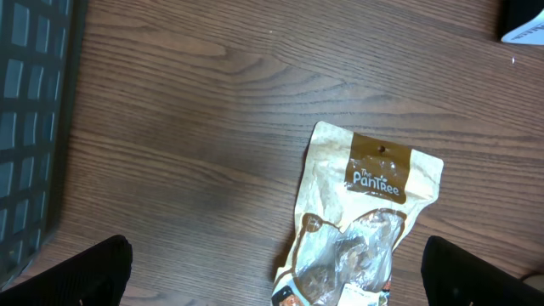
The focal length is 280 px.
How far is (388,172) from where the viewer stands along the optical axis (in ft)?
0.970

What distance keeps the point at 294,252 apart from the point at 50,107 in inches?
10.60

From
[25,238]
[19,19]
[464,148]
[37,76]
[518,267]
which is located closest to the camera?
[19,19]

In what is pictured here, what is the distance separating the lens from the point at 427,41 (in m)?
0.298

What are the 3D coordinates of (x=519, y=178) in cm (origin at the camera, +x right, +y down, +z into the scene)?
(29.3, 3.0, 32.4)

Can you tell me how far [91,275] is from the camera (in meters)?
0.073

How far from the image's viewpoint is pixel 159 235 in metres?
0.308

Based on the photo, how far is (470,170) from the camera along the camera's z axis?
12.56 inches

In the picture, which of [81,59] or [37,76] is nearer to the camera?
[37,76]

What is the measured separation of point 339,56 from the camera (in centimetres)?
29.4

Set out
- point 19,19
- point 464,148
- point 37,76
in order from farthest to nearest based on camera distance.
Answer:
point 464,148
point 37,76
point 19,19

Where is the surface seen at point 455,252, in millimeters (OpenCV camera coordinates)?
(52, 28, 77)

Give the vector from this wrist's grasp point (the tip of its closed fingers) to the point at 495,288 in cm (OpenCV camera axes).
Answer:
(5.2, -0.3, -3.3)

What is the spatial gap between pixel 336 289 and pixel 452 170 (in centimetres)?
19.1

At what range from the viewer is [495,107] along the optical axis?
0.311 metres

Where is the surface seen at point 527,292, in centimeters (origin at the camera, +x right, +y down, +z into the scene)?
(5.7, 3.1, 6.1)

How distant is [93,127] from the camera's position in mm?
288

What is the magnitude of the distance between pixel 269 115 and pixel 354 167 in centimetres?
10.6

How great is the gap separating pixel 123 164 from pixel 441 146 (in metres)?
0.354

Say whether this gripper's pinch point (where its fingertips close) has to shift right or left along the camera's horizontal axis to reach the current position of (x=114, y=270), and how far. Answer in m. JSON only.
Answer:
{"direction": "left", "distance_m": 0.047}

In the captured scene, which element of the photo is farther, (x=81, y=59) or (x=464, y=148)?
(x=464, y=148)

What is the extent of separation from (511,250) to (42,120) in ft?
1.695

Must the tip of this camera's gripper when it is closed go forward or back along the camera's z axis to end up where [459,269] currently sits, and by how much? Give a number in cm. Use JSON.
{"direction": "back", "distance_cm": 2.3}

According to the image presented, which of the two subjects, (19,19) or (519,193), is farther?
(519,193)

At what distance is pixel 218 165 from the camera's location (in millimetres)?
301

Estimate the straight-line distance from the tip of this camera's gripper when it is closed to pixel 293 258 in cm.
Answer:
22.4

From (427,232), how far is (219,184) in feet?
0.824
